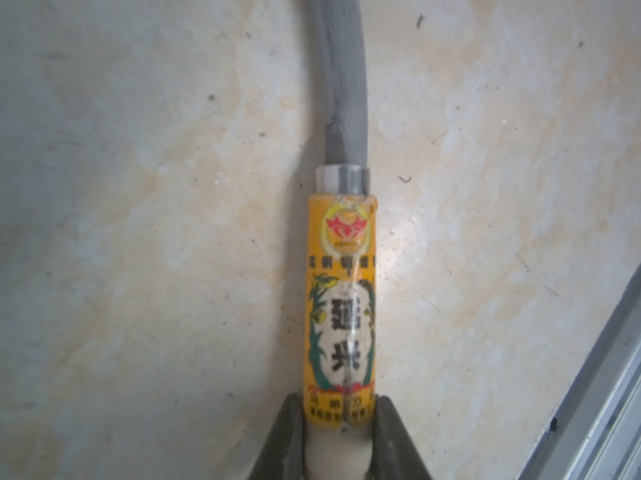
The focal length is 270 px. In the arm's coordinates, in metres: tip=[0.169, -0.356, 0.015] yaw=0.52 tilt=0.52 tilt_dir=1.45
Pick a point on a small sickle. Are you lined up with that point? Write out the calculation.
Small sickle: at (338, 286)
Going straight down, the gripper lands at: (330, 404)
Gap right in the picture ≈ -0.004 m
Gap up in the picture ≈ 0.041 m
Picture right, in the arm's axes = (cos(yaw), sin(yaw)) = (cos(0.52), sin(0.52)) = (0.868, 0.497)
Picture up, in the arm's axes = (-sin(yaw), cos(yaw)) = (-0.497, 0.868)
Move = gap right × picture right + gap up × picture up = -0.004 × (0.868, 0.497) + 0.041 × (-0.497, 0.868) = (-0.024, 0.034) m
New position = tip + move = (0.169, -0.356) + (-0.024, 0.034) = (0.145, -0.322) m
Distance to move = √((-0.024)² + 0.034²) = 0.042 m
Lined up (within 0.02 m)? 0.042 ≥ 0.02, so no
